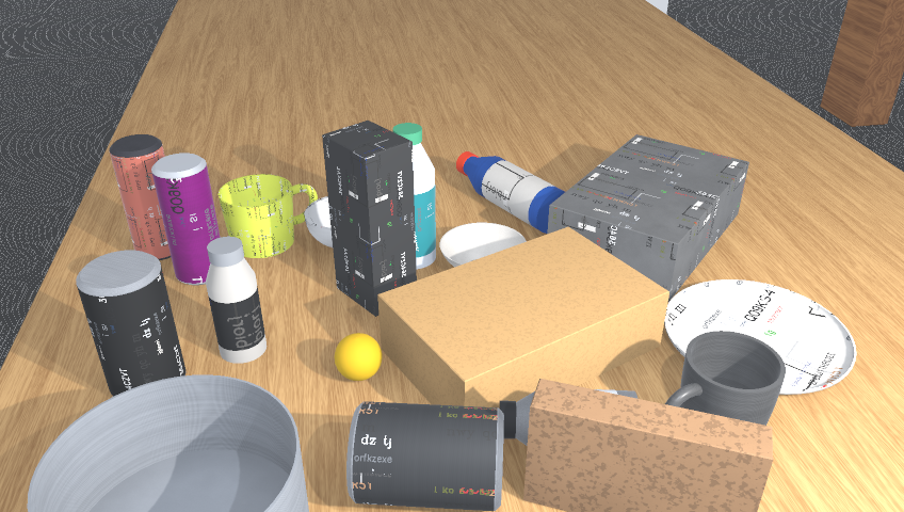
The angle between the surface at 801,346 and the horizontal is 0 deg.
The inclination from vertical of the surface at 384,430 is 72 deg.
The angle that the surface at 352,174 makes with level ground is 90 deg.
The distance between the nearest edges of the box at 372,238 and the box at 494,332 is 4.8 cm.
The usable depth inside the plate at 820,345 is 1.2 cm.
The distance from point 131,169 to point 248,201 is 14.5 cm.
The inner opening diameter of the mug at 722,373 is 6.9 cm.
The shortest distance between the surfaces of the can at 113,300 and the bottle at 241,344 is 3.4 cm.
